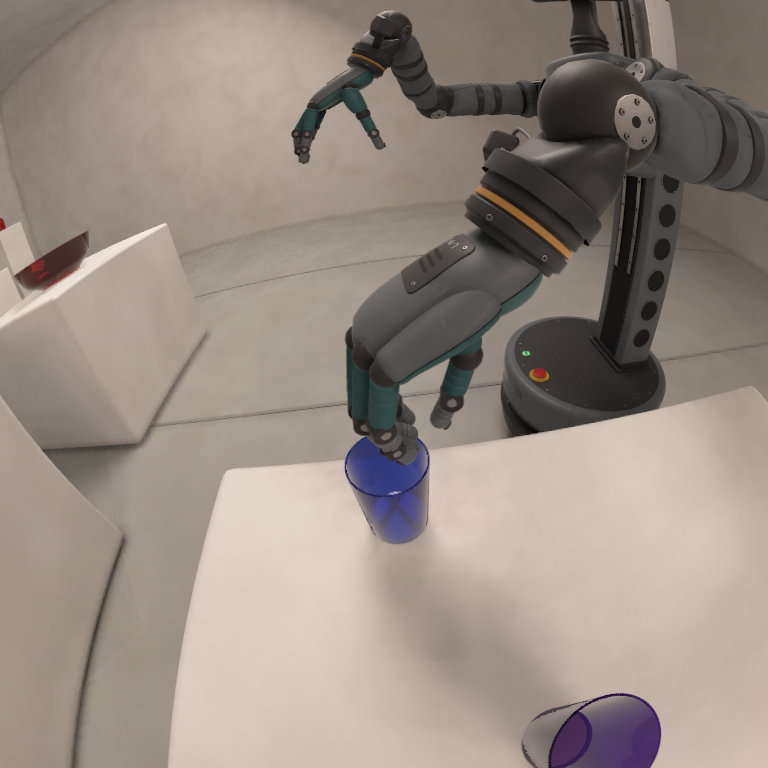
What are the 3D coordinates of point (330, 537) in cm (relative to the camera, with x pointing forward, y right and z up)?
(32.8, -5.3, -15.2)

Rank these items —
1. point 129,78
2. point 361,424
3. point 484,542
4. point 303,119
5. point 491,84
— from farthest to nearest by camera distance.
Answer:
point 129,78 > point 491,84 > point 303,119 > point 484,542 > point 361,424

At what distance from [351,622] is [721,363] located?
1.611 meters

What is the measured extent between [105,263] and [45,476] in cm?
77.6

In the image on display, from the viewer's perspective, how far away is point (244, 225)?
3.365m

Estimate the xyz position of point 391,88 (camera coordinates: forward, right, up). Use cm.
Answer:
(256.6, 7.1, 279.9)

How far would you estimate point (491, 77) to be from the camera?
8.074 feet

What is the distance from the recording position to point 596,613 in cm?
22.3

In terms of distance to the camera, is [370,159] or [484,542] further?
[370,159]

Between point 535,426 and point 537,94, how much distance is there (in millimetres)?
762

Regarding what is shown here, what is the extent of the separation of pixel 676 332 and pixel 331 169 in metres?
3.230

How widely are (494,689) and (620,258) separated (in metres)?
0.824

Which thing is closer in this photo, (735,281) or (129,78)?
(735,281)

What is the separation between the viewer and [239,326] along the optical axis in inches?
66.67

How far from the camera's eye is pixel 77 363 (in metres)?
0.852

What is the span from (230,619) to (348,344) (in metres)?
0.280

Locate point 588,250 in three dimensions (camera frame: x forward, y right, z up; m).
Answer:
(1.988, 1.360, 0.888)

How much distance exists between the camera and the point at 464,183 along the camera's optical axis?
319.9cm

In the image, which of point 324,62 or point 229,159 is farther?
point 229,159

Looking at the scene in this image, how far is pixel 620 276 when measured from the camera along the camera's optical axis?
2.185ft

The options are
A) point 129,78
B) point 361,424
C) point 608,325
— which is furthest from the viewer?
point 129,78

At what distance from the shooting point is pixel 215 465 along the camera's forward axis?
0.980m

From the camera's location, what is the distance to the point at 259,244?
10.024 ft
